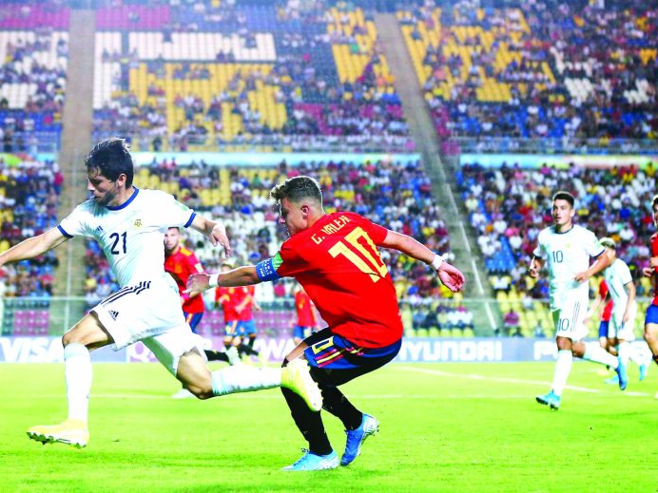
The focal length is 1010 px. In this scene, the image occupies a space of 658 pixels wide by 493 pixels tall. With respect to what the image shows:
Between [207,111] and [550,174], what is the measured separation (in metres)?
14.5

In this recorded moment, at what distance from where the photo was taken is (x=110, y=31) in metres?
46.9

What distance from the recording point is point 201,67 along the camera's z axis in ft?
149

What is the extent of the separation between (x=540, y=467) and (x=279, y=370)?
2228 millimetres

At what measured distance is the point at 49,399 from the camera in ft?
48.1

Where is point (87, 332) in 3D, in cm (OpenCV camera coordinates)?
(-181, 65, 758)

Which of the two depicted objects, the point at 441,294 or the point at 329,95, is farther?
the point at 329,95

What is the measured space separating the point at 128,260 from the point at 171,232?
22.9ft

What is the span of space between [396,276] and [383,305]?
80.7ft

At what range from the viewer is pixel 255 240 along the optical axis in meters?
34.2

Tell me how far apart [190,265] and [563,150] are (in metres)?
27.9

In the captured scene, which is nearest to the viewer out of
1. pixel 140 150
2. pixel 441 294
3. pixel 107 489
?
pixel 107 489

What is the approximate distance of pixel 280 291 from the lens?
30.4 meters

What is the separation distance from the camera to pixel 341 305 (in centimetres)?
750

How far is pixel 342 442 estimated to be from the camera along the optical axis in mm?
9609

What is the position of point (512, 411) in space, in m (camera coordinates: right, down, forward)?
(2.34, 2.10, 12.78)

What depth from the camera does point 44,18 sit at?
153 feet

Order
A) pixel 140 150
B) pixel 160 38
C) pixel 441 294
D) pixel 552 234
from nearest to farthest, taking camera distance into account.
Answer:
pixel 552 234 → pixel 441 294 → pixel 140 150 → pixel 160 38

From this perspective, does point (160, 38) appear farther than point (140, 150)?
Yes

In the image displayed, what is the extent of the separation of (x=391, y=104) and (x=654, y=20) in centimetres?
1546

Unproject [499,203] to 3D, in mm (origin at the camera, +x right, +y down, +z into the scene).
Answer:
(6347, -1591, 37458)

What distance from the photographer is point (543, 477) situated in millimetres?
7407
